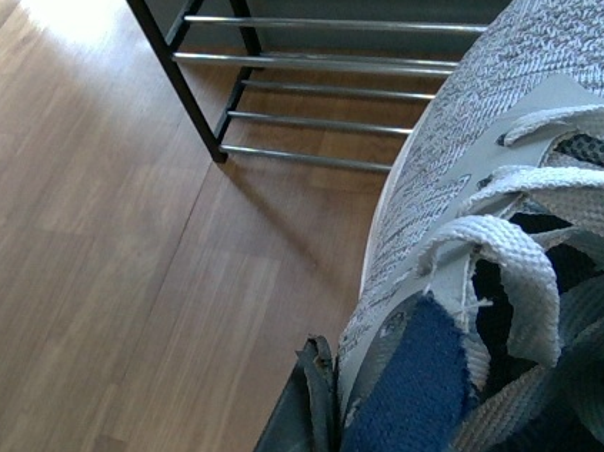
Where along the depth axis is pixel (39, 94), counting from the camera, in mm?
~943 mm.
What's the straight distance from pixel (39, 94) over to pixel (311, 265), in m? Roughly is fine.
~0.60 m.
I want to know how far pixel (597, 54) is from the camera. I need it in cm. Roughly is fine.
~12 cm.
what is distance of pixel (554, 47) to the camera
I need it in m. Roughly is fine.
~0.12 m.
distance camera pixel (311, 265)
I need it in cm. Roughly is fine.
~66 cm.
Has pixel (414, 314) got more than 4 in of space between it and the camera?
No.
